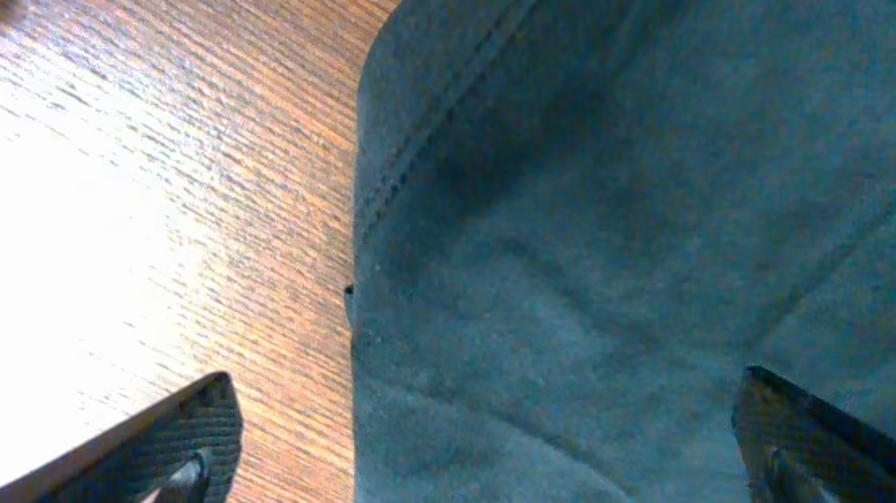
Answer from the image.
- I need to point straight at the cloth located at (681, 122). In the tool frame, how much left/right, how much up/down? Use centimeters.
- 4.3 cm right / 3.9 cm up
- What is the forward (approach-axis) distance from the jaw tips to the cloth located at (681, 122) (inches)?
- 1.7 in
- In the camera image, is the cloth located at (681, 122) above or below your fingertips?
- above
